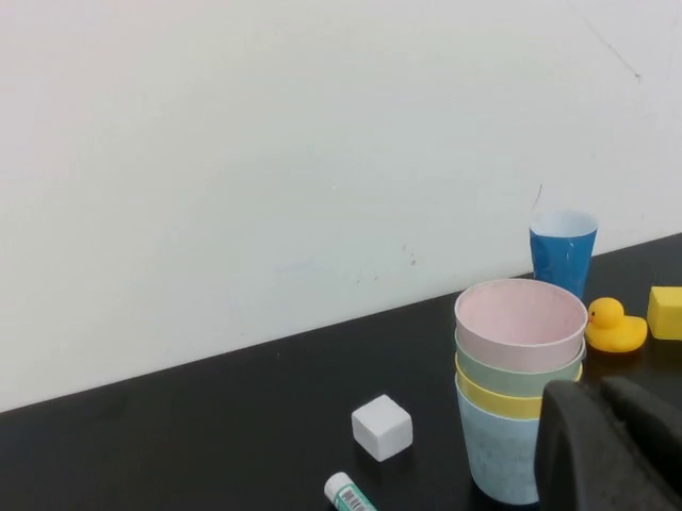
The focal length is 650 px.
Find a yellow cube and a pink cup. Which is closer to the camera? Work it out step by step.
Yellow cube: at (664, 314), depth ≈ 58.8 cm
Pink cup: at (524, 325), depth ≈ 44.2 cm
Depths: 44.2 < 58.8
Closer to the camera: pink cup
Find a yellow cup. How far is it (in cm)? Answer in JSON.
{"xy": [503, 405], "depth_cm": 40.3}
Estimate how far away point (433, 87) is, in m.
0.61
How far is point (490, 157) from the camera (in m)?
0.66
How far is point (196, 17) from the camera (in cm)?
51.8
